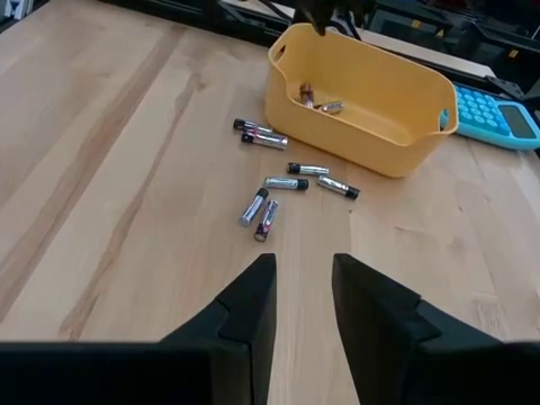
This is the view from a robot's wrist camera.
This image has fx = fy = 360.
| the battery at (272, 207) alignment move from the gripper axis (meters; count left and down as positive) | 0.009, 0.063 |
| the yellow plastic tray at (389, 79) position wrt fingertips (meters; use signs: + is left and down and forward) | -0.141, -0.042, 0.394 |
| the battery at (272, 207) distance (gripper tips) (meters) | 0.220 |
